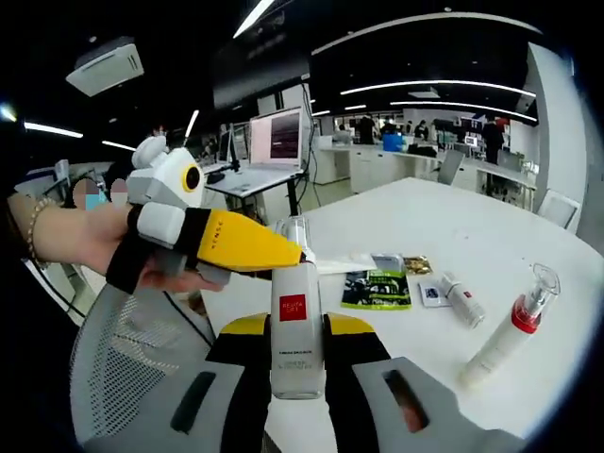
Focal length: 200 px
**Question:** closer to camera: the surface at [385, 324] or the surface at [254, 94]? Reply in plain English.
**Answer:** That's the surface at [385, 324].

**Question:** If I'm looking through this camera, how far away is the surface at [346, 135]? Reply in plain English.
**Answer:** Approximately 4.200 m.

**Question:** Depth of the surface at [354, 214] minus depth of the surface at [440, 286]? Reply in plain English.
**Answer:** About 0.350 m further away.

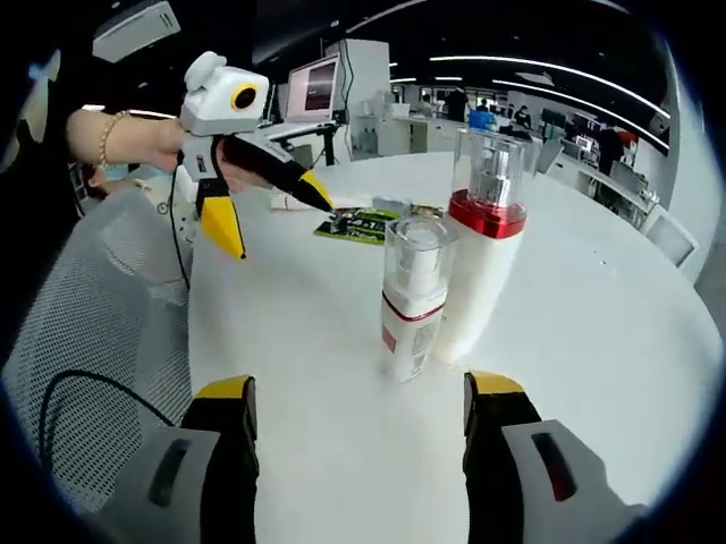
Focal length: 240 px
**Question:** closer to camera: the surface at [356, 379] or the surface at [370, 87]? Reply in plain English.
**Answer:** That's the surface at [356, 379].

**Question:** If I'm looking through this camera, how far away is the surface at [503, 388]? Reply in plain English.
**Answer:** Approximately 0.082 m.

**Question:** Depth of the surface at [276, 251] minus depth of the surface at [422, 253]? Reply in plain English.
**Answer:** About 0.222 m further away.

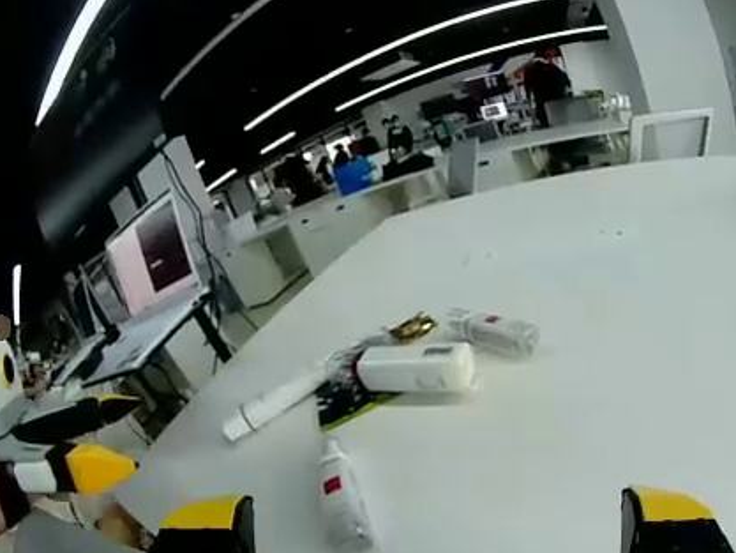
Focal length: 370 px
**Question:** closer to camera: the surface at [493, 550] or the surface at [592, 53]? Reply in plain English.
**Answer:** That's the surface at [493, 550].

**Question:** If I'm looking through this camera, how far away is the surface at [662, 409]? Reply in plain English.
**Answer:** Approximately 0.203 m.

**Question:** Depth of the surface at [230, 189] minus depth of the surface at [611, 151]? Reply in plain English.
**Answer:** About 3.060 m further away.

